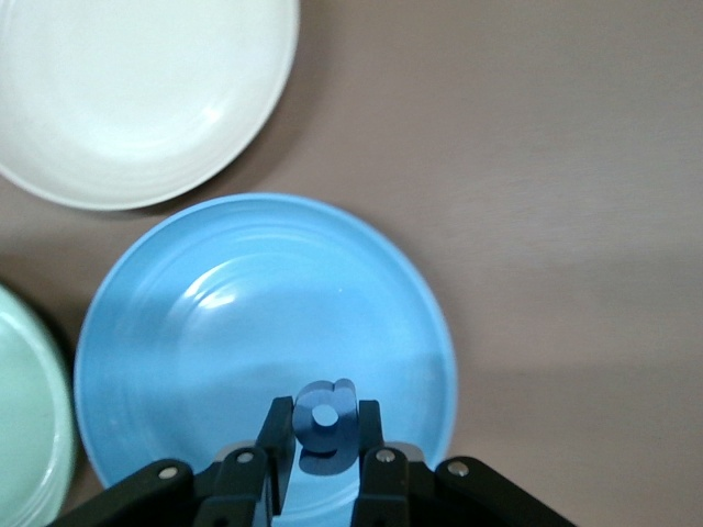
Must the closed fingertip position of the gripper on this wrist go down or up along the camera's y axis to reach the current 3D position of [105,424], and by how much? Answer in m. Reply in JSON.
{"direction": "down", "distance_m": 0.033}

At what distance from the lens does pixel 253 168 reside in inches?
9.77

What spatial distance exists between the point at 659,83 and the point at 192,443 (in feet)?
1.099

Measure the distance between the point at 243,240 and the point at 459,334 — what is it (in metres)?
0.133

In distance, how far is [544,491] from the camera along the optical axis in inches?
9.35

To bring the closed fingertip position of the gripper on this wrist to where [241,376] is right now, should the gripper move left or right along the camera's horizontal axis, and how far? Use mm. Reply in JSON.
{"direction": "left", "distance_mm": 54}

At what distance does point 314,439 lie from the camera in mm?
140

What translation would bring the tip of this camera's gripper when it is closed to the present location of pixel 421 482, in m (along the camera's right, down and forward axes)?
(0.028, -0.003, -0.053)

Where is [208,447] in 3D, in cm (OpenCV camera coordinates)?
(-8.5, 10.6, 24.7)

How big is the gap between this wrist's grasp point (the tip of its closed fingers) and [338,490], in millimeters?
97

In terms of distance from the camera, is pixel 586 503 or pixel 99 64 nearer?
pixel 586 503

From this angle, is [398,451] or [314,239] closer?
[398,451]

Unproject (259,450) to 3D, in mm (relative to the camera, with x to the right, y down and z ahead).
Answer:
(-26, 52, 119)

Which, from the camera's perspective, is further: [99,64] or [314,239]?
[99,64]

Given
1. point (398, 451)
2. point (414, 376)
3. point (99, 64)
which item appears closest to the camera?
point (398, 451)

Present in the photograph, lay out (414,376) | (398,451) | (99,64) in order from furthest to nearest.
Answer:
(99,64) > (414,376) > (398,451)

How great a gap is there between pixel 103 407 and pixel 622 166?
1.070 feet

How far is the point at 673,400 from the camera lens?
0.234 m

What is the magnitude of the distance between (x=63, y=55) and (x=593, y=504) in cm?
41.2

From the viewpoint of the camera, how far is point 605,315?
0.236 meters

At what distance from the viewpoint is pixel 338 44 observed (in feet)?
0.804

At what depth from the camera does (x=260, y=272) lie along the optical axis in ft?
0.794

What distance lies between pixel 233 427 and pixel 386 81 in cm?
21.8

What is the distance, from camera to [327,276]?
0.237 metres

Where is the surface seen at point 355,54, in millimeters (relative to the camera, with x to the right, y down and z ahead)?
(1, -122, 244)

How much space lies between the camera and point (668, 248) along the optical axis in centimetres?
23.4

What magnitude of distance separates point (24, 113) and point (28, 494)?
235 millimetres
